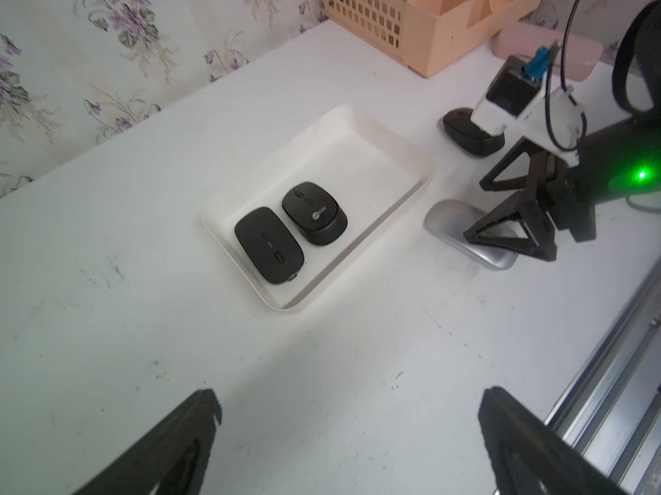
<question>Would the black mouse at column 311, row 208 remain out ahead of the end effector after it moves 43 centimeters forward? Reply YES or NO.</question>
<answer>NO</answer>
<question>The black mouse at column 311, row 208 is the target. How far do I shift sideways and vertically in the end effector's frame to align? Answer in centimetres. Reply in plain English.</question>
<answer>Aligning the claw with the black mouse at column 311, row 208 in the gripper frame takes 4.9 centimeters to the left and 3.4 centimeters down.</answer>
